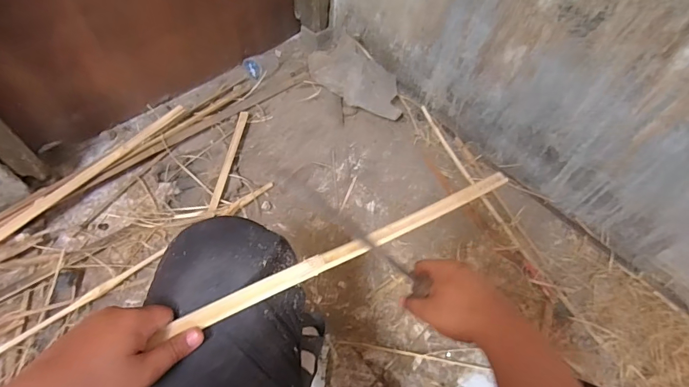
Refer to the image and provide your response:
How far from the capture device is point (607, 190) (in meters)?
0.87

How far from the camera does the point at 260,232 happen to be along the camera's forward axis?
1.577 ft

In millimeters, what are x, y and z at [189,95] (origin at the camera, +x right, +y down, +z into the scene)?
(-430, -273, 1132)

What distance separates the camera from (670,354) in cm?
77.0

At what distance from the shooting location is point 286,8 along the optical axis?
1222mm

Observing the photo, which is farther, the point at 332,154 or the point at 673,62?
the point at 332,154

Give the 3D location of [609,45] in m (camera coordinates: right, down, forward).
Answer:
(0.463, -0.259, 0.710)

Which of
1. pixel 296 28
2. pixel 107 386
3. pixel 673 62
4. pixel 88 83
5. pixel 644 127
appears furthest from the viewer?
pixel 296 28

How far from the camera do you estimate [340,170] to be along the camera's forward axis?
1.02 meters

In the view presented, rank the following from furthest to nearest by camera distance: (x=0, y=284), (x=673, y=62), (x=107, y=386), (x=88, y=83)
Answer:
(x=88, y=83) > (x=0, y=284) > (x=673, y=62) > (x=107, y=386)

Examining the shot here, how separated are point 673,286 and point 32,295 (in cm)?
131.6

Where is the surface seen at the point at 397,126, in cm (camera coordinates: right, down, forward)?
(14.4, -18.5, 111.5)

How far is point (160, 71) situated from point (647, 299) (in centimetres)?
125.4

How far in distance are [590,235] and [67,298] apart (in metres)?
1.12

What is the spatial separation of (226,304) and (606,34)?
2.466ft

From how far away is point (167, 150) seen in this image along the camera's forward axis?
1.00 meters

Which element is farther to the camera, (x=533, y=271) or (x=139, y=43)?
(x=139, y=43)

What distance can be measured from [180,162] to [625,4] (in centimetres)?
95.0

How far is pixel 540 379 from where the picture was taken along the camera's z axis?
344mm

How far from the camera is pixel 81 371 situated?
1.057ft

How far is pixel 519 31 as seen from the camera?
2.675 feet

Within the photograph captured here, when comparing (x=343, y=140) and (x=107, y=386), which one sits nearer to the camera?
(x=107, y=386)

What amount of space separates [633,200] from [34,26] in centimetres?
126.6
